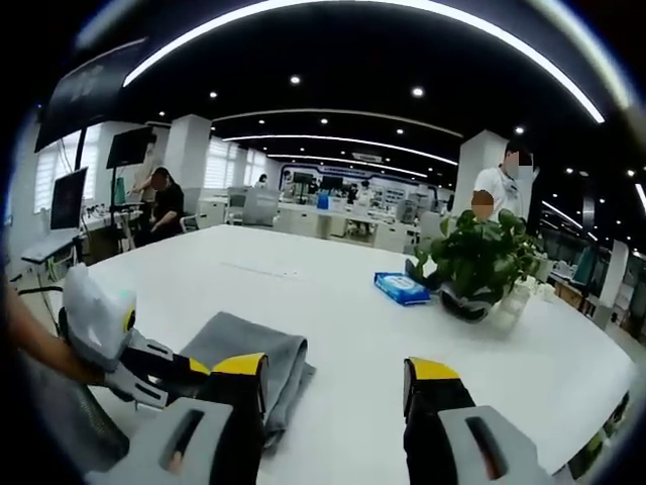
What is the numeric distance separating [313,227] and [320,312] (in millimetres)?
2414

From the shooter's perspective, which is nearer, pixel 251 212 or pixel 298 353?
pixel 298 353

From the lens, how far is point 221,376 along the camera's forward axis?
0.250 feet

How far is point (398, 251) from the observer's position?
2.81 m

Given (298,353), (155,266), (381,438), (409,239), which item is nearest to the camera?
(381,438)

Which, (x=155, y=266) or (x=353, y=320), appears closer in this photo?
(x=353, y=320)

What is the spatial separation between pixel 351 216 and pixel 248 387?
3.05 m

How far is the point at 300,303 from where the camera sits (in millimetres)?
488

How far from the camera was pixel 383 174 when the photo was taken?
5.42 meters

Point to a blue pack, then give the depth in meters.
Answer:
(401,288), 0.573 meters

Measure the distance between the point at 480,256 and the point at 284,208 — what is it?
8.587ft

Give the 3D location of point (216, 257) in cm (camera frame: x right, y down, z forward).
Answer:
(-41.9, -0.8, 69.2)

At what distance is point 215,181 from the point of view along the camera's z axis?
491.3 centimetres

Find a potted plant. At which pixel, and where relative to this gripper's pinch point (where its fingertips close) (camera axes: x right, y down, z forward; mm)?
(474, 268), offset (334, -34, 306)

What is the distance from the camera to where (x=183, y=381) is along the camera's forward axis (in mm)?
161

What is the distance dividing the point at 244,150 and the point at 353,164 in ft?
10.47

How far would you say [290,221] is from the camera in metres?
2.78

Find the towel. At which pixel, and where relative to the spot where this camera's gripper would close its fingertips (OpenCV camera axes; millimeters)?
(265, 349), offset (-104, 70, 141)

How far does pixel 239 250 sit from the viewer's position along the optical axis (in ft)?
2.66

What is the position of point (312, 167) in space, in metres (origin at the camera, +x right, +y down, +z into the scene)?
(-0.549, -2.543, 5.491)
